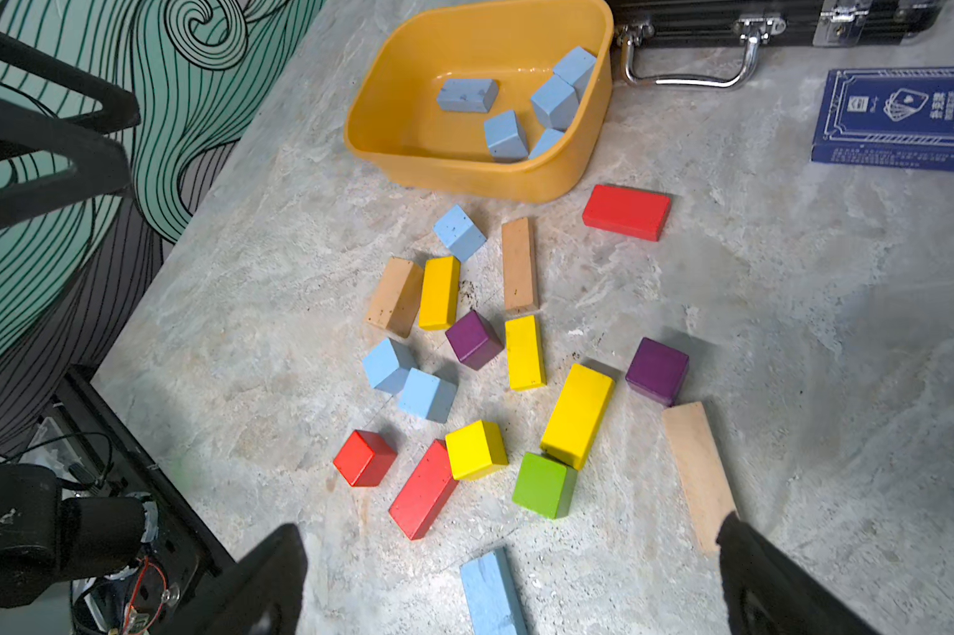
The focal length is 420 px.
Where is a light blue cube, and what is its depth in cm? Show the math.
Location: (460, 236)
Endpoints: (443, 216), (474, 252)
Apparent span = sqrt((474 - 443)**2 + (252 - 216)**2) = 48 px
Physical span ~ 4.0 cm
Distance from the camera = focal length * physical span / apparent span = 420 * 4.0 / 48 = 35.0 cm
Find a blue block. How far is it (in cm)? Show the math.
Location: (501, 634)
Endpoints: (472, 620), (520, 608)
Apparent span = sqrt((520 - 472)**2 + (620 - 608)**2) = 49 px
Physical span ~ 3.2 cm
Distance from the camera = focal length * physical span / apparent span = 420 * 3.2 / 49 = 27.4 cm
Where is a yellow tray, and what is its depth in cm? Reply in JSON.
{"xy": [505, 41], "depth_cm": 40.5}
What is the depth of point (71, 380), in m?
0.57
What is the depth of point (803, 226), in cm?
28.1
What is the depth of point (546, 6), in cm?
35.9
